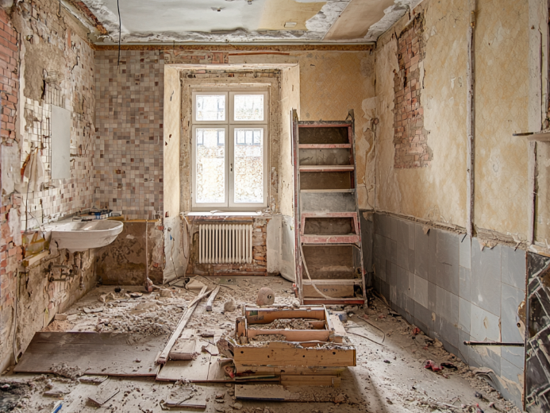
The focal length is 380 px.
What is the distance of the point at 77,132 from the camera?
387 centimetres

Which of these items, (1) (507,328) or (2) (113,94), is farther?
(2) (113,94)

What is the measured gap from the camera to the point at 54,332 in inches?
121

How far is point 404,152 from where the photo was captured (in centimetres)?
396

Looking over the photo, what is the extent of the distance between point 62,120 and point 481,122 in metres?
3.54

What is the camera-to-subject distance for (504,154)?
2559 mm

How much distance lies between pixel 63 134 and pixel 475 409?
394cm

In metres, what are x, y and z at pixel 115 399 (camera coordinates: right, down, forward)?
(-1.04, 1.25, 2.36)

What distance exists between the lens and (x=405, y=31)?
3908mm

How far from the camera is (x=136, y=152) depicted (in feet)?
14.6

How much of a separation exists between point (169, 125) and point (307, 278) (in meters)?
2.54

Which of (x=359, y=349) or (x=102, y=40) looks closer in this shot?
(x=359, y=349)

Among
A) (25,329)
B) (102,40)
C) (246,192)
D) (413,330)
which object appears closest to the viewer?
(25,329)

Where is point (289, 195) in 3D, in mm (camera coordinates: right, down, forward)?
(167, -143, 5026)

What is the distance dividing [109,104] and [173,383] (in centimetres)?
332

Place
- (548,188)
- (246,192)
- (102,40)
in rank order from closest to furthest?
1. (548,188)
2. (102,40)
3. (246,192)

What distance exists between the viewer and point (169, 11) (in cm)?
361

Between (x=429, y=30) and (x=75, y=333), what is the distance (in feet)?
13.3

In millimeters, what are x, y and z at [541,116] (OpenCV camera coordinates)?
(1434, -492, 2242)

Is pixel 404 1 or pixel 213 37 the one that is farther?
pixel 213 37

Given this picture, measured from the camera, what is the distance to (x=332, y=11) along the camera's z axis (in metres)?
3.76

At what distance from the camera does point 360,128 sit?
15.1 feet

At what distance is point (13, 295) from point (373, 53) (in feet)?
14.6
